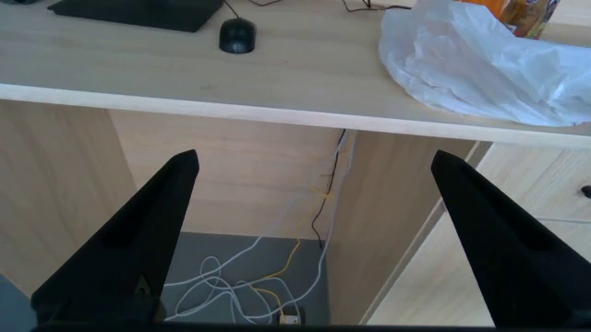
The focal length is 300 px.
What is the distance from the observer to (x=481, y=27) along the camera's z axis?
31.1 cm

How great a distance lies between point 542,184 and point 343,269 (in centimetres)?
64.2

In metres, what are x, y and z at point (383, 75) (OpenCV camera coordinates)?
(0.119, -0.137, 0.417)

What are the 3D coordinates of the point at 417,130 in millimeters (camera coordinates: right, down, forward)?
(137, -50, 344)

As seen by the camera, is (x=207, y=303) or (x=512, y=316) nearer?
(x=512, y=316)

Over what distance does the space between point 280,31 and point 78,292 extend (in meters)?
0.504

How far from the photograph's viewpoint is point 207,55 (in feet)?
1.334

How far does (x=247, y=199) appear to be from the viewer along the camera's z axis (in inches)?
43.27

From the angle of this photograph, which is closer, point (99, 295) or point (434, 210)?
point (99, 295)

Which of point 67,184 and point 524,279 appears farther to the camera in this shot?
point 67,184

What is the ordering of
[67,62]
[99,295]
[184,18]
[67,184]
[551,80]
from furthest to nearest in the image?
[67,184] > [184,18] > [67,62] > [551,80] > [99,295]

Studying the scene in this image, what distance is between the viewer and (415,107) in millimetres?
360

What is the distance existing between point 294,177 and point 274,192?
99 mm

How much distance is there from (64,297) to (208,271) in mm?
1154

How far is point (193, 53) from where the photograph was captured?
407 mm

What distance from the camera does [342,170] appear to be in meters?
0.973

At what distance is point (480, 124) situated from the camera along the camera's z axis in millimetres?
347

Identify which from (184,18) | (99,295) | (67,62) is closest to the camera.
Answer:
(99,295)

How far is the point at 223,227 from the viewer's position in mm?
1207

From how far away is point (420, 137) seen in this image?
528 mm

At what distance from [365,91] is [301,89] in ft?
0.264

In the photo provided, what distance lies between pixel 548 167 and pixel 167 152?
91.5cm

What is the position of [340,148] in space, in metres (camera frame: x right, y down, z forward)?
(0.132, -0.078, 0.929)
